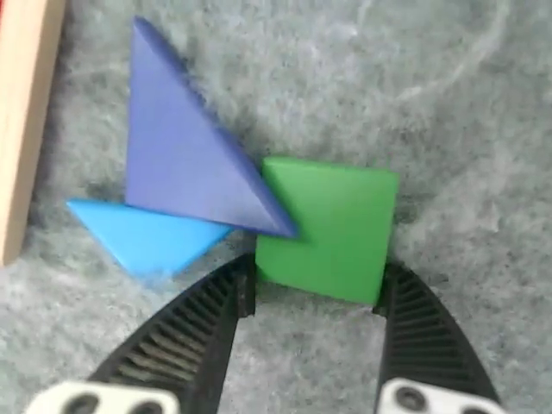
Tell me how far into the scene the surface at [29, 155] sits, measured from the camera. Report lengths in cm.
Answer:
about 10.5 centimetres
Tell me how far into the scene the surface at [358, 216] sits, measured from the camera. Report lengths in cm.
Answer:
about 10.1 centimetres
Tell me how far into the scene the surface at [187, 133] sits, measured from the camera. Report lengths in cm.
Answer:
about 10.0 centimetres
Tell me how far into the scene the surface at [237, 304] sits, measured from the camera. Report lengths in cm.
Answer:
about 10.7 centimetres
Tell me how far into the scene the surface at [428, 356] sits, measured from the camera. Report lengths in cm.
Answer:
about 8.4 centimetres
